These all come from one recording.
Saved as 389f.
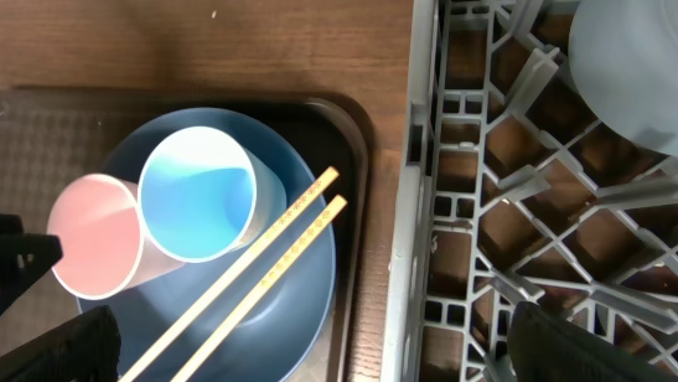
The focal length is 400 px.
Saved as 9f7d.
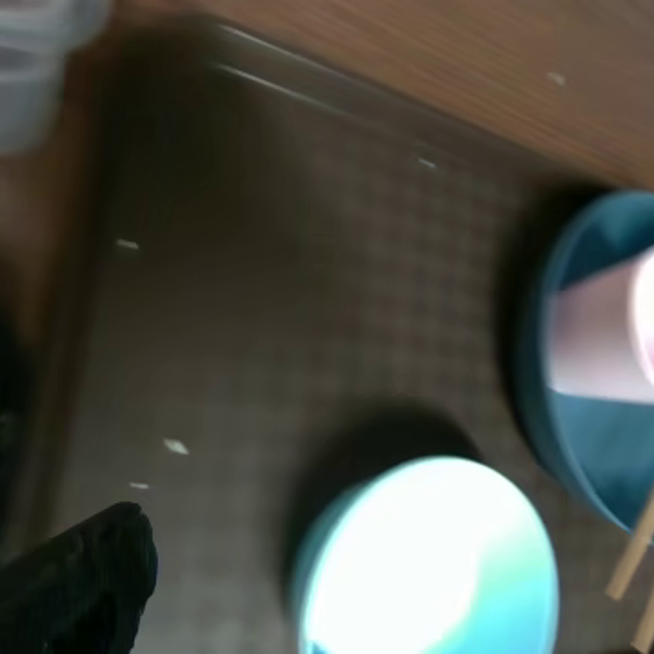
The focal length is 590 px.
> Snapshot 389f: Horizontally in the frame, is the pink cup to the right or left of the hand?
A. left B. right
A.
